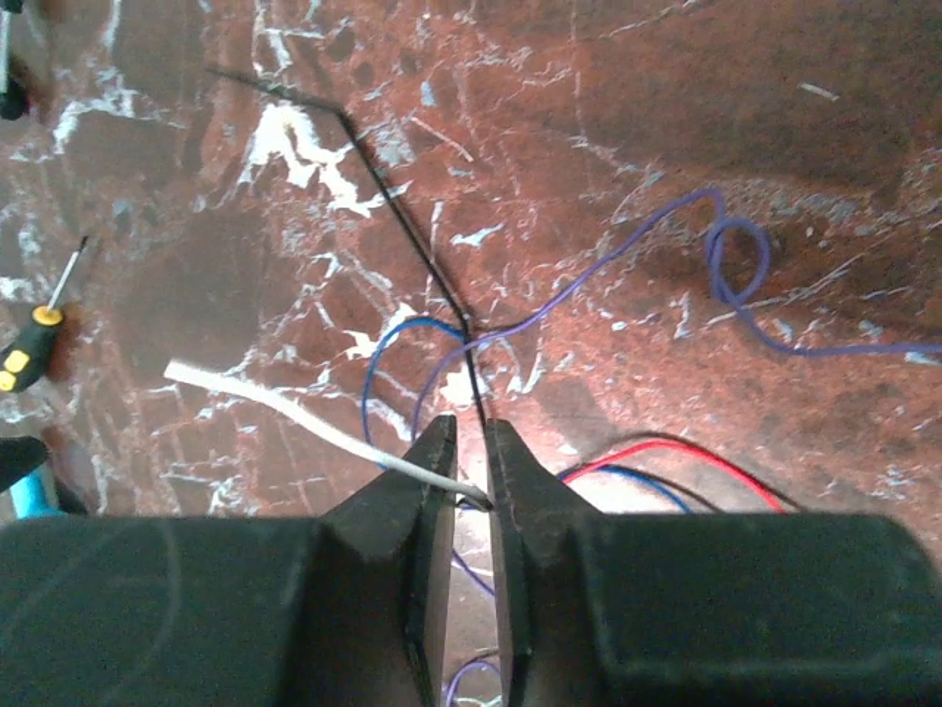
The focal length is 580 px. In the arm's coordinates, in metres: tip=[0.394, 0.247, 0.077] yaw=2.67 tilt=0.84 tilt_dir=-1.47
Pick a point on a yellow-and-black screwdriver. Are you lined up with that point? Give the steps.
Yellow-and-black screwdriver: pixel (27, 357)
Where the gripper would land if lowered straight down: (554, 377)
Gap right in the image ≈ -0.367 m
Gap up in the image ≈ -0.027 m (measured in the arm's xy plane; from this camera angle, the point appears above the landing spot)
Image right, in the arm's axes = (cos(yaw), sin(yaw)) = (cos(2.67), sin(2.67)) = (-0.891, 0.454)
Image up, in the arm's axes = (-sin(yaw), cos(yaw)) = (-0.454, -0.891)
Move = gap right × image right + gap up × image up = -0.367 × (-0.891, 0.454) + (-0.027) × (-0.454, -0.891) = (0.339, -0.143) m
Target = tip + move = (0.394, 0.247) + (0.339, -0.143) = (0.733, 0.104) m
Length of the move = √(0.339² + (-0.143)²) = 0.368 m
Lined up (within 0.02 m)? 0.368 ≥ 0.02, so no
